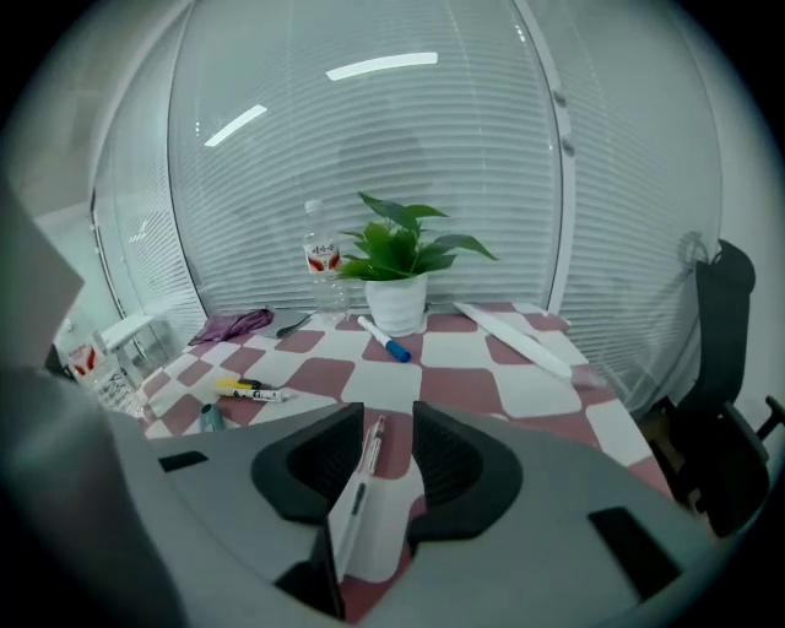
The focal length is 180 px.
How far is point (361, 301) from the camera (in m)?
0.42
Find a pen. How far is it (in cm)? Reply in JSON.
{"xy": [364, 461], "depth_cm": 12.5}
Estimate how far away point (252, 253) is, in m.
0.43
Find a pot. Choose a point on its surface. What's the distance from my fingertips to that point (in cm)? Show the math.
Where the fingertips would meet: at (379, 397), depth ~ 10.7 cm
Pot: at (396, 304), depth ~ 25.8 cm
Ahead = object depth - fingertip depth = 25.8 - 10.7 = 15.1 cm
Right of the fingertips ~ 1.5 cm
Down from the fingertips ~ -6.1 cm
Total distance = sqrt(ahead**2 + right**2 + down**2) = sqrt(15.1**2 + 1.5**2 + (-6.1)**2) = 16.4 cm
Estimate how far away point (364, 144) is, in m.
0.29
